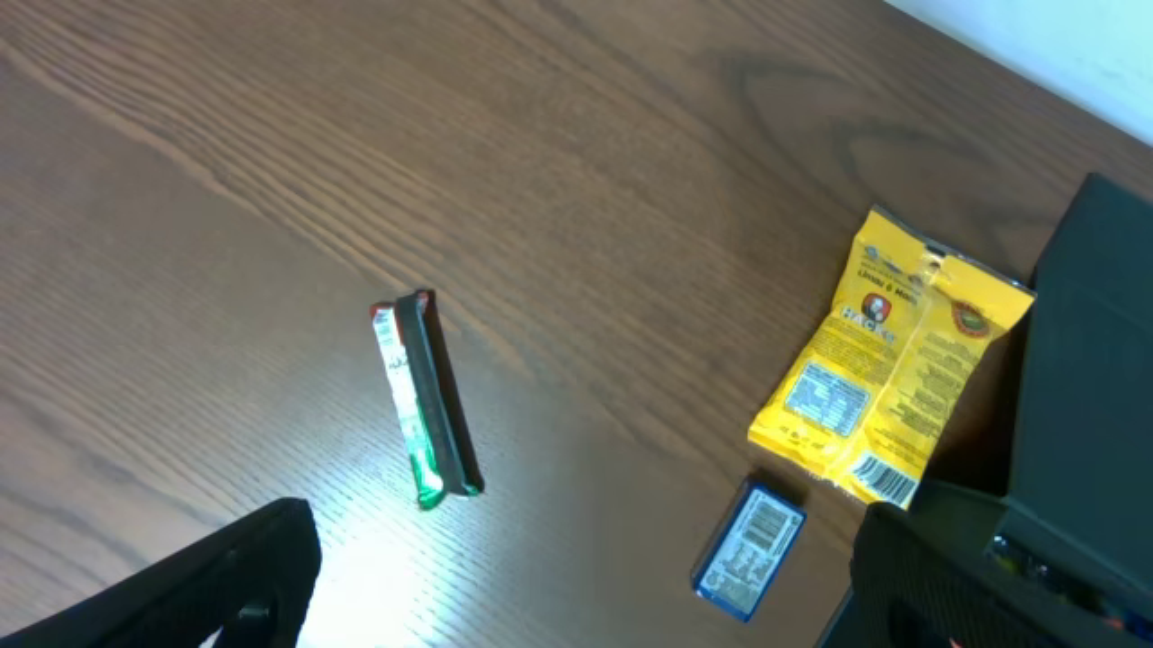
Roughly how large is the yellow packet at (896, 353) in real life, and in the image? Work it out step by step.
Physical size ≈ 16.4 cm
Endpoints: (829, 477), (954, 250)
Size in the image = √((954 − 829)² + (477 − 250)²) = 259 px
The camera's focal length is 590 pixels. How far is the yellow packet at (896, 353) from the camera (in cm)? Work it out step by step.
Distance from the camera = focal length × physical size / size in the image = 590 × 16.4 / 259 = 37.4 cm
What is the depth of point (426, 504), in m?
0.37
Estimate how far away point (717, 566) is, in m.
0.35
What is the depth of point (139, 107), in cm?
40.6
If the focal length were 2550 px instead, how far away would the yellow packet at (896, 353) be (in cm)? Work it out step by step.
Distance from the camera = focal length × physical size / size in the image = 2550 × 16.4 / 259 = 161.5 cm
